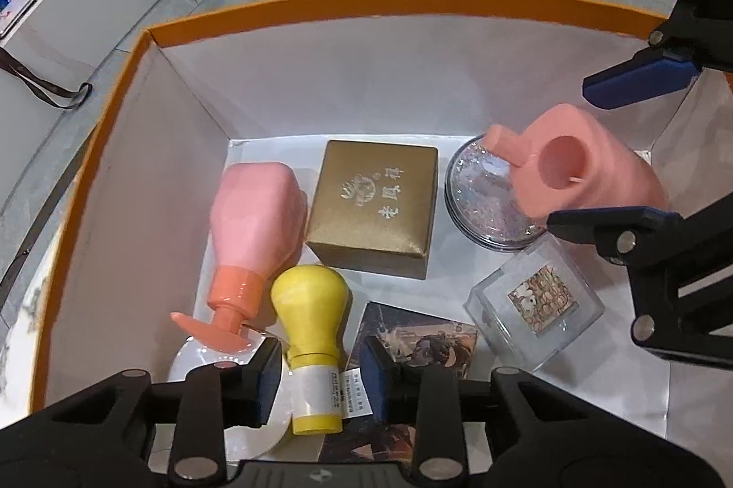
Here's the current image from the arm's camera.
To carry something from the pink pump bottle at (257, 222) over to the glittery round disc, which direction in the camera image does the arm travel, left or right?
right

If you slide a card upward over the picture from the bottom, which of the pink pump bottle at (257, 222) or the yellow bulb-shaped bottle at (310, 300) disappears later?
the pink pump bottle

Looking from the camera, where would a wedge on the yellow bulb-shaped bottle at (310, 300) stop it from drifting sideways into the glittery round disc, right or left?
right

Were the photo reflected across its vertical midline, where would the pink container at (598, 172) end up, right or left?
left

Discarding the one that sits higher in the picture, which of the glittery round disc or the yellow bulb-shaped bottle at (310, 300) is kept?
the yellow bulb-shaped bottle

